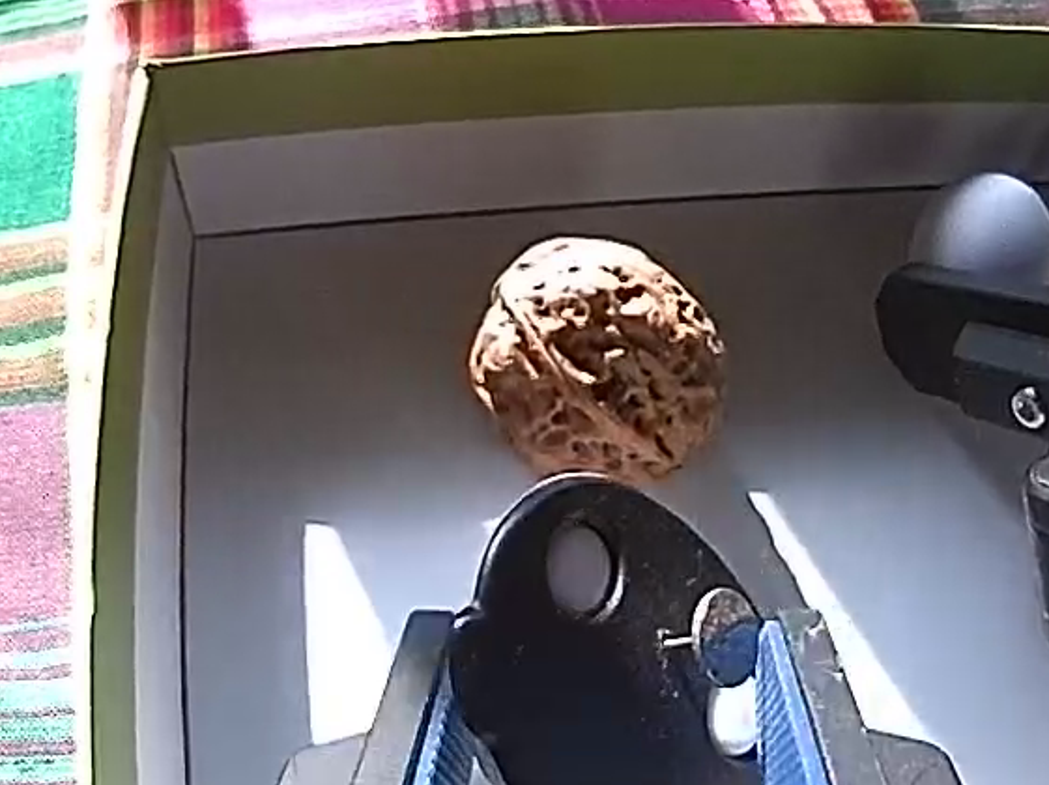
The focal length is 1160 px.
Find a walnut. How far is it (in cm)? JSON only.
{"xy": [595, 357], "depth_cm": 13.3}
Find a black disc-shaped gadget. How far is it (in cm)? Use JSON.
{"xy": [574, 670], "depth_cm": 10.8}
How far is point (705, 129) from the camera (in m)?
0.168
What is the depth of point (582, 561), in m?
0.113
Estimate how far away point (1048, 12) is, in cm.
22.6
